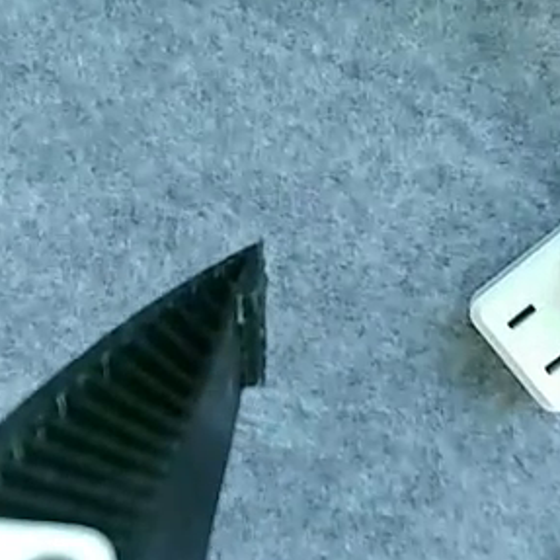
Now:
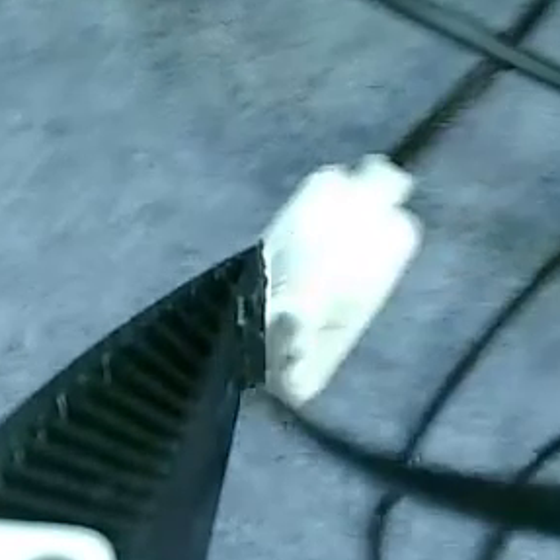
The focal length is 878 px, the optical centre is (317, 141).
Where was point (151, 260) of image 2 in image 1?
[409, 229]
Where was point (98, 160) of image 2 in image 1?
[386, 115]
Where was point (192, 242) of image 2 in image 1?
[457, 223]
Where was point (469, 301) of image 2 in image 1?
out of view
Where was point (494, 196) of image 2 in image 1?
out of view
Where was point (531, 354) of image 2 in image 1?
out of view
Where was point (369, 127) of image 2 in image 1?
out of view
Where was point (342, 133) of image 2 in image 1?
out of view
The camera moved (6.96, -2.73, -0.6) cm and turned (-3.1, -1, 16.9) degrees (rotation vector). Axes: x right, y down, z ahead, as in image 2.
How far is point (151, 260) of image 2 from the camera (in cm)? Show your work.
In image 1: (409, 229)
Lens distortion: small
Without the rotation = (409, 229) rotated by (3.1, 1, -16.9) degrees = (439, 149)
Parallax in x = 439 - 151 = 288 px
Pixels from centre = 439 - 317 = 122 px
Depth = (focal length * move right - pixels from centre * move ahead) / parallax = (878 * 6.96 - 122 * (-0.6)) / 288 = (6110.88 - (-73.2)) / 288 = 6184.08 / 288 = 21.5 cm
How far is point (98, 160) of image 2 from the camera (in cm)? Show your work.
In image 1: (386, 115)
Lens distortion: small
Without the rotation = (386, 115) rotated by (3.1, 1, -16.9) degrees = (384, 47)
Parallax in x = 384 - 98 = 286 px
Pixels from centre = 384 - 317 = 67 px
Depth = (focal length * move right - pixels from centre * move ahead) / parallax = (878 * 6.96 - 67 * (-0.6)) / 286 = (6110.88 - (-40.2)) / 286 = 6151.08 / 286 = 21.5 cm
